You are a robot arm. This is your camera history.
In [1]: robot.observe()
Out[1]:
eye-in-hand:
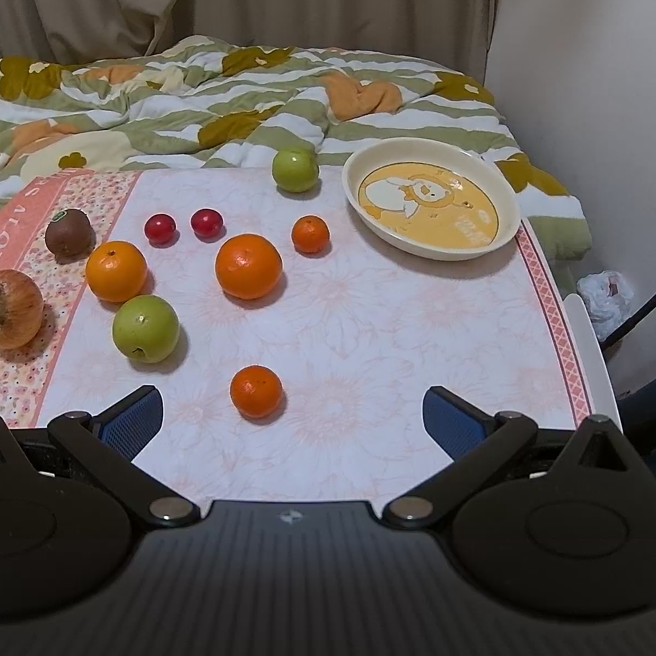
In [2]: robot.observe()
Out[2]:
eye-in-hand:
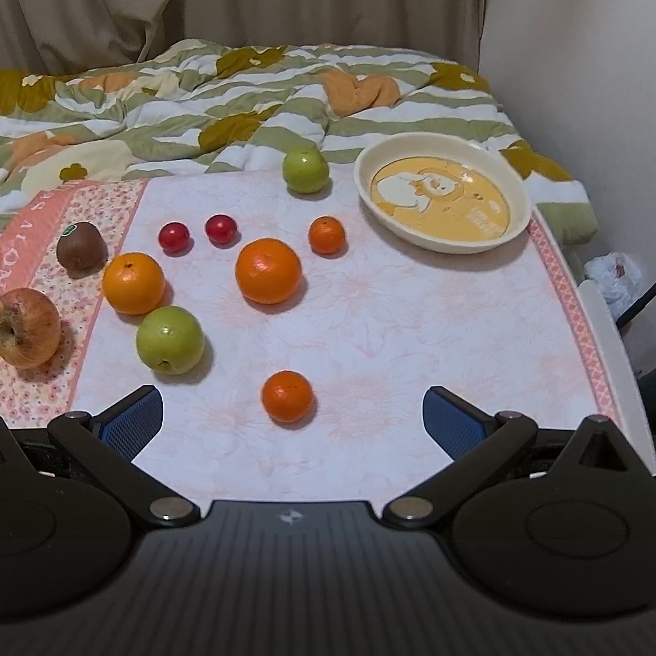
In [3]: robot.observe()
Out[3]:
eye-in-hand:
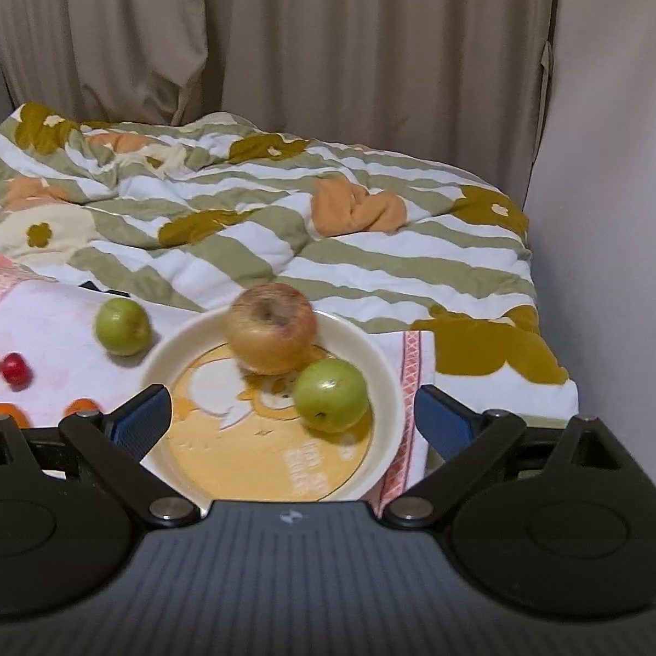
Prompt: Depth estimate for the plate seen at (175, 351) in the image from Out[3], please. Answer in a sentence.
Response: The camera is 0.33 m from the plate seen at (175, 351) in the image from Out[3].

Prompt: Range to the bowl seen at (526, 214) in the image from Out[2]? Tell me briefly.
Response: 0.38 m or so.

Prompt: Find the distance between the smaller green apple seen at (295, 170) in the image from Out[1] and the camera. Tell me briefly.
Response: About 0.43 m from the camera.

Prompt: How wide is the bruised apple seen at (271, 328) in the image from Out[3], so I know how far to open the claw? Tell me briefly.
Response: Best guess: 0.07 m.

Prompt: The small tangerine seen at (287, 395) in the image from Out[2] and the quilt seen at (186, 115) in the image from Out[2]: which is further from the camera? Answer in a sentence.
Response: The quilt is the more distant one.

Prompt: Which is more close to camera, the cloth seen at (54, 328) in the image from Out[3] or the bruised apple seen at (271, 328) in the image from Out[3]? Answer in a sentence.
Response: The bruised apple is closest.

